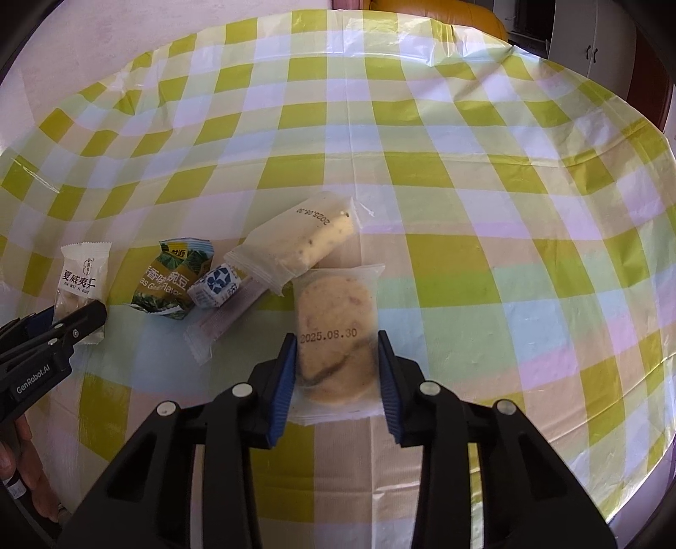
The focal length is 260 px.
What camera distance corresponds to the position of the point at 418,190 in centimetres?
19.5

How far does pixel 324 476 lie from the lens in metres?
0.09

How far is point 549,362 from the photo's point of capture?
4.40 inches

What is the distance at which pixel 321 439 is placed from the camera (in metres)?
0.10

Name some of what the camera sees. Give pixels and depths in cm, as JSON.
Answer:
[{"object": "green pea packet", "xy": [173, 278], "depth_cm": 12.6}, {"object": "frosted biscuit packet", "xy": [336, 338], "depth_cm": 11.1}]

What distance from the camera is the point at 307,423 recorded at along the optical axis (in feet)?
0.34

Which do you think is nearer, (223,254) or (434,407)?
(434,407)

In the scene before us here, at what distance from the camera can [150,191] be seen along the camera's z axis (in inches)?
8.55

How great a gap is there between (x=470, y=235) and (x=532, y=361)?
9.7 centimetres

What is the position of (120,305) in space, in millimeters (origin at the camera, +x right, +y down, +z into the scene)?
(-158, 20, 141)

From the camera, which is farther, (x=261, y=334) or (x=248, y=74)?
(x=248, y=74)

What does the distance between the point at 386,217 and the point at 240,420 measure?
154 millimetres

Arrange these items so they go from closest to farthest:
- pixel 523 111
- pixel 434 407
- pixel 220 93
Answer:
pixel 434 407
pixel 523 111
pixel 220 93

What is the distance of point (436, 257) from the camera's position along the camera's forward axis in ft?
0.51

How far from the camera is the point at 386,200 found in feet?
0.61

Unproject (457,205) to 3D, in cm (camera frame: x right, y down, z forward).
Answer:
(9.5, -5.8, 18.5)

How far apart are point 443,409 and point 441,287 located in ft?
0.29

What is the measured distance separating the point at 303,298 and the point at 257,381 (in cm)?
4.8
